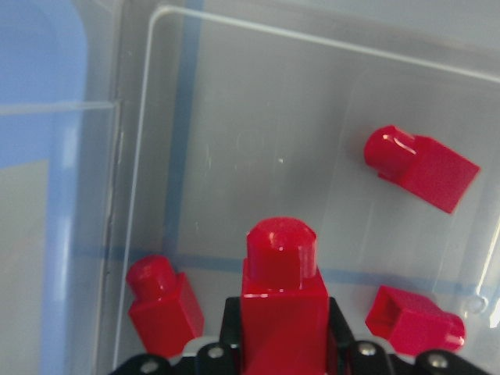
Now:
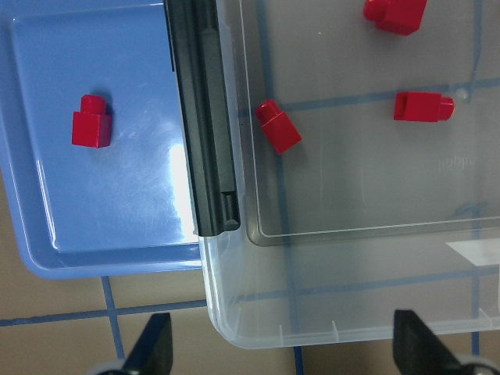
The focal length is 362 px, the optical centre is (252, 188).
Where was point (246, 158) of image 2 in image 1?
[105, 328]
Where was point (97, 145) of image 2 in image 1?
out of view
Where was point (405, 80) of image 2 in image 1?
[398, 266]
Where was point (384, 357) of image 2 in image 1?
out of view
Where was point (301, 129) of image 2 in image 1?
[211, 302]
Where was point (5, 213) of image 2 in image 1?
out of view
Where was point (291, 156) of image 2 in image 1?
hidden
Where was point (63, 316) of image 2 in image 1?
out of view
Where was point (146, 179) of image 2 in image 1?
out of view
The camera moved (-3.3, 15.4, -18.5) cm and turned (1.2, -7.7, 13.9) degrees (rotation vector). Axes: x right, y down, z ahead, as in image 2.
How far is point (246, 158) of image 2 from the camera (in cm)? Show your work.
In image 1: (105, 328)
Lens distortion: small
Corrected for the turn = (105, 328) rotated by (-1.2, 7.7, -13.9) degrees = (195, 356)
Parallax in y = 356 - 158 = 198 px
Pixels from centre = 356 - 188 = 168 px
Depth = (focal length * move down - pixels from centre * move ahead) / parallax = (362 * 15.4 - 168 * (-18.5)) / 198 = (5574.8 - (-3108)) / 198 = 8682.8 / 198 = 43.9 cm
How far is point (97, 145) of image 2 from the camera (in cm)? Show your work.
In image 1: out of view, so can't triangulate
Depth: about 41.0 cm
